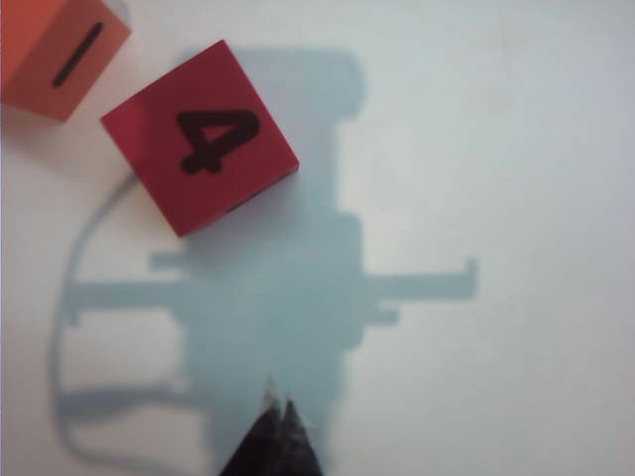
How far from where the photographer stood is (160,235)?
0.683ft

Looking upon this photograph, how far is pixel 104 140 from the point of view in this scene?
20.3cm

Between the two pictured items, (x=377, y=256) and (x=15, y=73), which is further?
(x=377, y=256)

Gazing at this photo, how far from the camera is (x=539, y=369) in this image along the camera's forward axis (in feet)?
0.747

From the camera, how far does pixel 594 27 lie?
0.214m

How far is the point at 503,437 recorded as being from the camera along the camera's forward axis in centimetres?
23.0

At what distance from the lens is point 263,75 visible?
20.5cm

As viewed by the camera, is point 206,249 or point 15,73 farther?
point 206,249

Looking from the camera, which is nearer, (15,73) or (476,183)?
(15,73)

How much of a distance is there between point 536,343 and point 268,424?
0.184 m

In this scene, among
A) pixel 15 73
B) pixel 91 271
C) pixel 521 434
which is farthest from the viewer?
pixel 521 434

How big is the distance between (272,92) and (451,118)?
0.278ft

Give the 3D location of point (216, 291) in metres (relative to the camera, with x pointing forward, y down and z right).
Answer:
(0.213, 0.026, -0.050)

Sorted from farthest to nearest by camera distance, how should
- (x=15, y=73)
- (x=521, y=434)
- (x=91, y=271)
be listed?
(x=521, y=434)
(x=91, y=271)
(x=15, y=73)

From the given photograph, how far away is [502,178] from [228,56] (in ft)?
0.453

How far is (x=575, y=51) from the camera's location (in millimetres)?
214

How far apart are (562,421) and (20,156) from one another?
0.289m

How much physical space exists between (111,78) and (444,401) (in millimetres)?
218

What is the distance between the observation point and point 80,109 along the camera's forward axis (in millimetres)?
201

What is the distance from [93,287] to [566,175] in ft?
0.752

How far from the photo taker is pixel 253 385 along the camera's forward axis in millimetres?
218

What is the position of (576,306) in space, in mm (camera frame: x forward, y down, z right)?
(226, 35, 126)

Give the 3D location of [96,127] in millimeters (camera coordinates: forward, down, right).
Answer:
(202, -49, -101)
